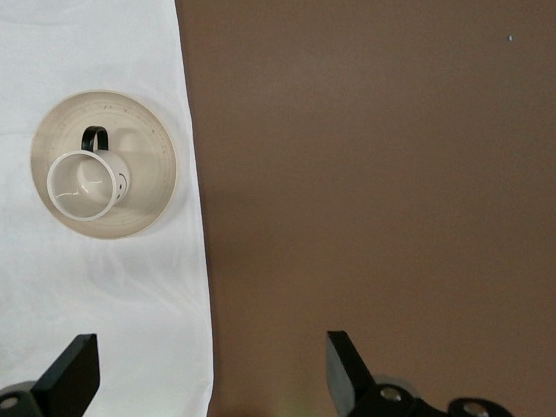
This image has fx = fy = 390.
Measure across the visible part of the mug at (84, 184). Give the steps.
True size ≈ 10.9 cm
Edges: (59, 210), (114, 154)
Size in pixels = √((114 − 59)² + (210 − 154)²) = 78 px
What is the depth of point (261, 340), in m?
0.649
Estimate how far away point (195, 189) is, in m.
0.607
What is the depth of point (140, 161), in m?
0.600
